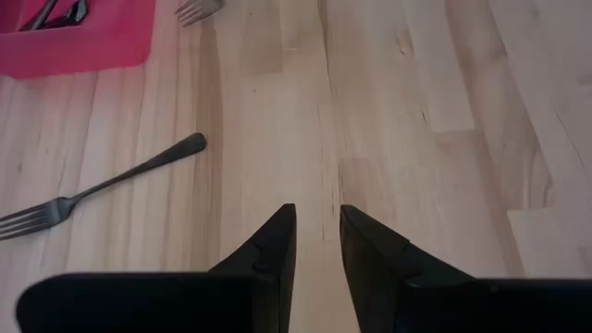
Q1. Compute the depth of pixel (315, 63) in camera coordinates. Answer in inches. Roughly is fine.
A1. The camera is 12 inches from pixel (315, 63).

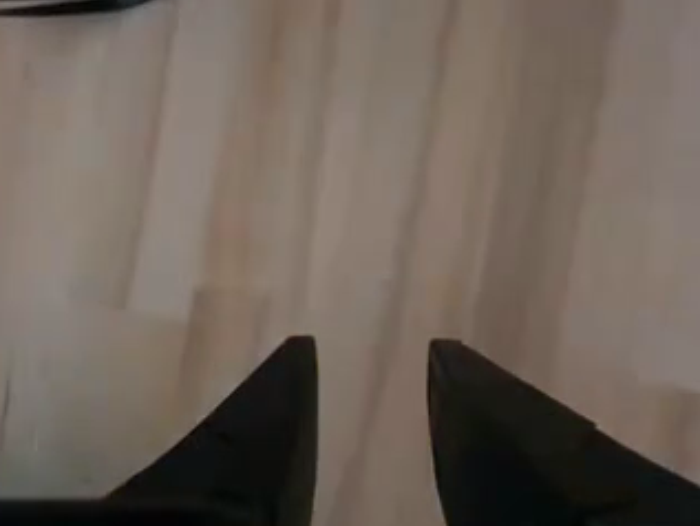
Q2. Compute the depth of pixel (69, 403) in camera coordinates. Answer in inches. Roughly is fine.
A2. The camera is 10 inches from pixel (69, 403).

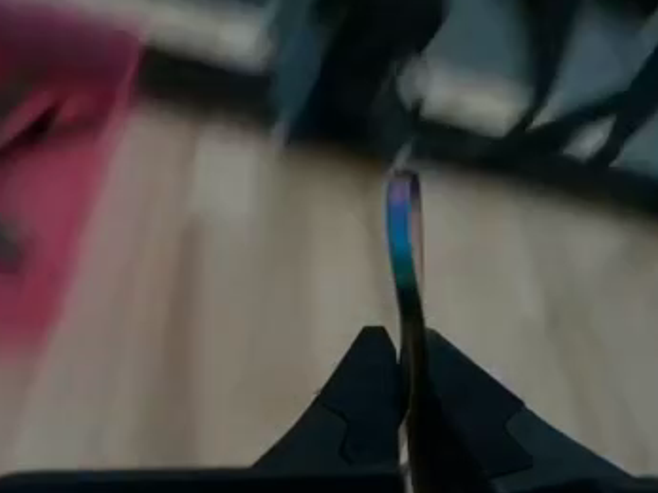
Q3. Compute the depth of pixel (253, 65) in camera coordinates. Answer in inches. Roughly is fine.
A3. The camera is 22 inches from pixel (253, 65).

